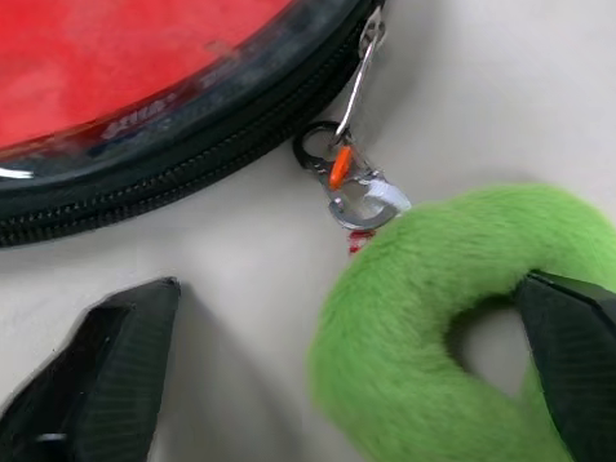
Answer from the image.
What's nearer the camera in this picture, the spot at (482,438) or the spot at (165,225)?
Answer:
The spot at (482,438), it seems.
Give me the range from the camera to the spot at (384,347). Give it in meters.
Answer:
It's about 0.087 meters away.
What depth does the camera see the spot at (359,306) at? Give it in meters.
Answer:
I'd estimate 0.089 meters.
Measure the straight-line distance from the spot at (482,438) to the spot at (384,347). Give it in meters.
Answer:
They're about 0.022 meters apart.
The spot at (116,180) is less than 0.2 meters from camera, true? Return a boolean.
Answer:
True
Tell me how far into the scene the spot at (239,137) sits, measured from the camera. Give it in meters.
Answer:
About 0.107 meters.
How far off is the spot at (598,235) from whoever took this picture? Give it in meters.
Answer:
It's 0.100 meters away.
